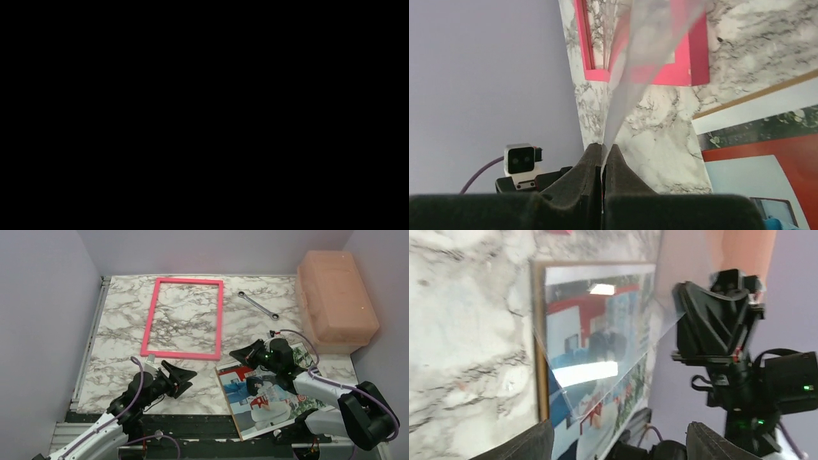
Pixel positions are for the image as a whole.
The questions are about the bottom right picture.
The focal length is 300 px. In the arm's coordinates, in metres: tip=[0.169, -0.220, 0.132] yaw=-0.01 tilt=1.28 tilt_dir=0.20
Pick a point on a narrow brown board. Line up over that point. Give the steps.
Narrow brown board: at (540, 340)
Where the gripper would land: (429, 385)
Error right in the picture ≈ 0.103 m
Error up in the picture ≈ -0.025 m (as if seen from straight overhead; perspective puts the point's pixel above the landing spot)
Picture right, in the arm's axes = (cos(yaw), sin(yaw)) = (cos(-0.01), sin(-0.01)) = (1.000, -0.010)
Picture up, in the arm's axes = (-sin(yaw), cos(yaw)) = (0.010, 1.000)
Move = error right × picture right + error up × picture up = 0.103 × (1.000, -0.010) + (-0.025) × (0.010, 1.000) = (0.103, -0.026) m
Goal = tip + move = (0.169, -0.220) + (0.103, -0.026) = (0.272, -0.246) m
Length of the move = √(0.103² + (-0.026)²) = 0.106 m
Lined up before the move (within 0.02 m)? 0.106 ≥ 0.02, so no
